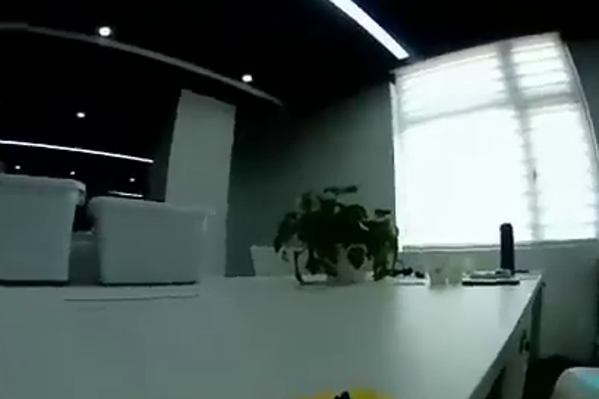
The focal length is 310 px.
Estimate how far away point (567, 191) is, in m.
1.763
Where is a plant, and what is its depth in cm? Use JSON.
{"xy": [327, 226], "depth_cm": 94.4}
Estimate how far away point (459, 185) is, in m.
2.341
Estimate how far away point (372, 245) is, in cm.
92.9
